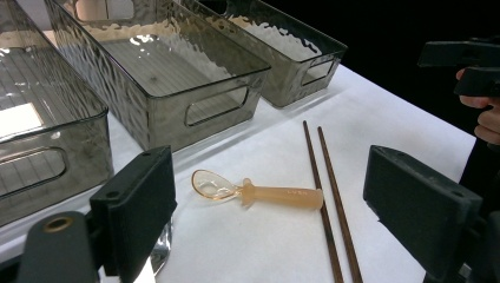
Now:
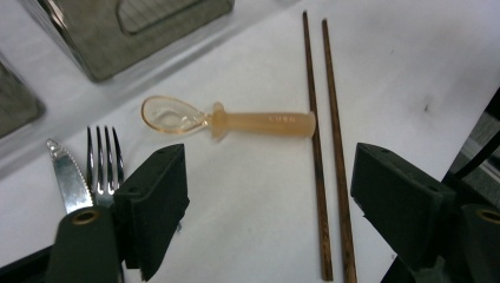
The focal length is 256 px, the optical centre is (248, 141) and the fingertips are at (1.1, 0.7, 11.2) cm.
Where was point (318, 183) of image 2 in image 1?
[330, 246]
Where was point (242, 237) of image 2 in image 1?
out of view
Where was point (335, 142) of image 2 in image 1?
[339, 214]
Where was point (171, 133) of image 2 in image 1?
[211, 199]
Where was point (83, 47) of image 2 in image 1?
[157, 131]
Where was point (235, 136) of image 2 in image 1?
[259, 205]
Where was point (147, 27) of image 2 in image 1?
[200, 122]
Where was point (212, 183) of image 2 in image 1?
[243, 242]
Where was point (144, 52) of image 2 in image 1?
[191, 140]
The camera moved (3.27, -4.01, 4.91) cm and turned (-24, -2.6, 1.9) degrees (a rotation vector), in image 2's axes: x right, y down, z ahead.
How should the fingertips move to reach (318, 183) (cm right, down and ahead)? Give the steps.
Same point in image 1: (330, 246)
Lens distortion: small
Without the rotation = (330, 246) rotated by (24, 2.6, -1.9) degrees = (338, 131)
Parallax in y = 131 − 183 = -52 px
Pixels from centre = 131 − 141 = -10 px
Depth = (focal length × move down − pixels from centre × move ahead) ÷ parallax = (256 × (-4.01) − (-10) × 4.91) ÷ (-52) = (-1026.56 − (-49.1)) ÷ (-52) = -977.46 ÷ (-52) = 18.8 cm
Right of the camera = (x − centre x) × depth ÷ focal length = (318 − 248) × 18.8 ÷ 256 = 5.1 cm
Down from the camera = (y − centre y) × depth ÷ focal length = (183 − 141) × 18.8 ÷ 256 = 3.1 cm
Offset = (right, down, depth) − fingertips = (5.1, 3.1, 18.8) − (1.1, 0.7, 11.2) = (4.0, 2.4, 7.6) cm
If I closed now, would that point be between the fingertips? no
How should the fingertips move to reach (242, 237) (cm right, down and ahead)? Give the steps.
Same point in image 1: out of view, so can't triangulate
Depth ≈ 17.1 cm
Right of the camera = (x − centre x) × depth ÷ focal length = (242 − 248) × 17.1 ÷ 256 = -0.4 cm
Down from the camera = (y − centre y) × depth ÷ focal length = (237 − 141) × 17.1 ÷ 256 = 6.4 cm
Offset = (right, down, depth) − fingertips = (-0.4, 6.4, 17.1) − (1.1, 0.7, 11.2) = (-1.5, 5.7, 5.9) cm
If I closed now, would that point be between the fingertips? no
